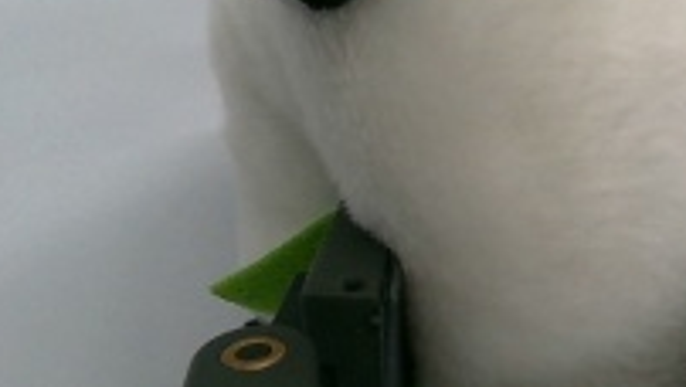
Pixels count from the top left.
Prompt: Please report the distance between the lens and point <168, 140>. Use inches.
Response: 7.3

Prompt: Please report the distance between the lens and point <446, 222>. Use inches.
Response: 3.1

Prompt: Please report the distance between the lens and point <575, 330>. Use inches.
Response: 3.1

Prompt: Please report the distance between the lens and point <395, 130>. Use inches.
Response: 3.1

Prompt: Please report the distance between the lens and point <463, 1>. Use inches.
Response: 2.8

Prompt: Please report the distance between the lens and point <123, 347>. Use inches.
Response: 6.2

